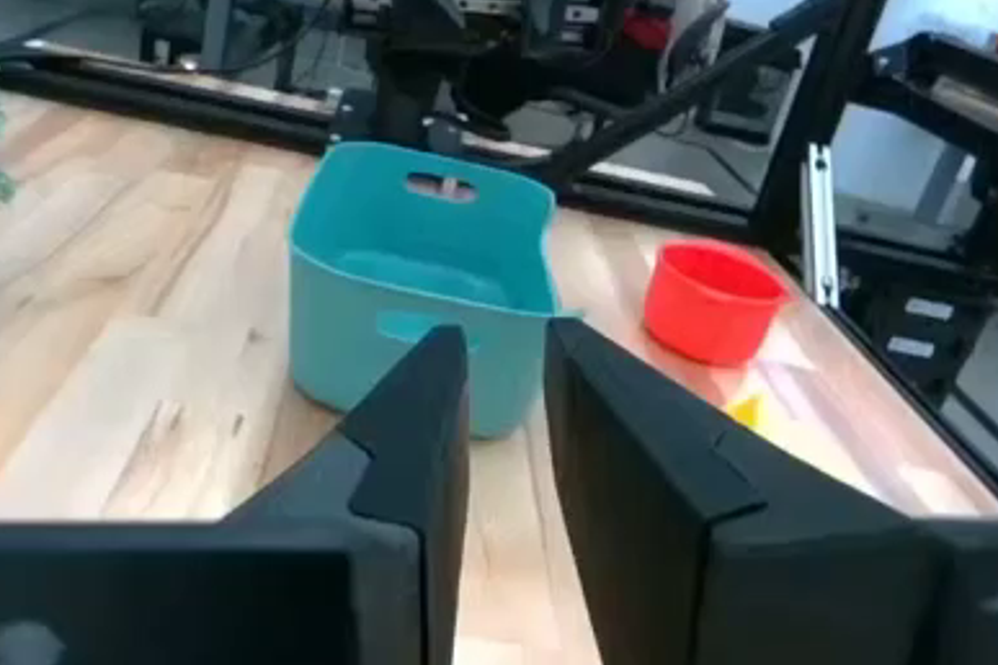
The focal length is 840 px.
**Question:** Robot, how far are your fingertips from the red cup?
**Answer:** roughly 0.440 meters

